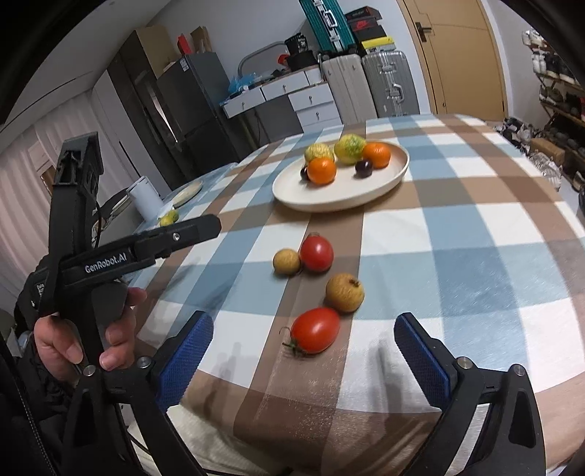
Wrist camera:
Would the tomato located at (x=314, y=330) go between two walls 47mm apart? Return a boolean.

True

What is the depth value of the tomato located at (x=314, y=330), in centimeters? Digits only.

13.5

